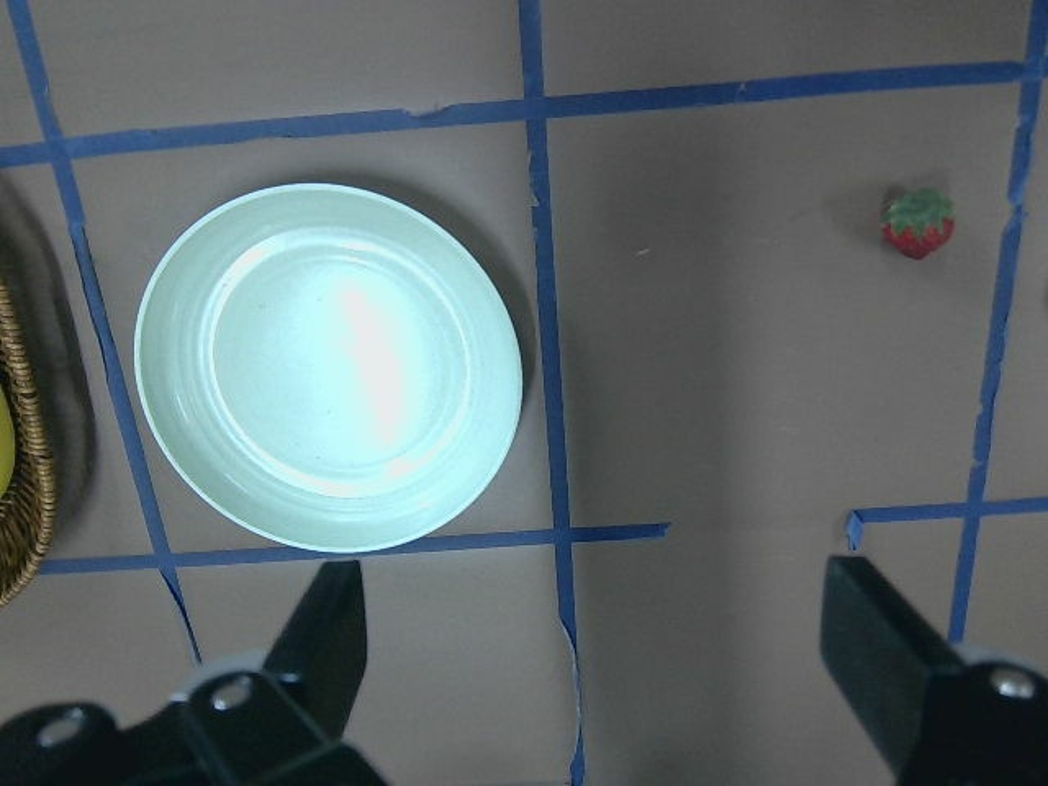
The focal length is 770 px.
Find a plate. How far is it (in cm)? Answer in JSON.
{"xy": [329, 352], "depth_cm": 40.5}
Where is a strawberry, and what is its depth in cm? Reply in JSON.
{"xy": [914, 220], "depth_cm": 36.0}
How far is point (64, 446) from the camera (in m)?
0.431
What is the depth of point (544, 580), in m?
0.459
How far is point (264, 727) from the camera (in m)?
0.092
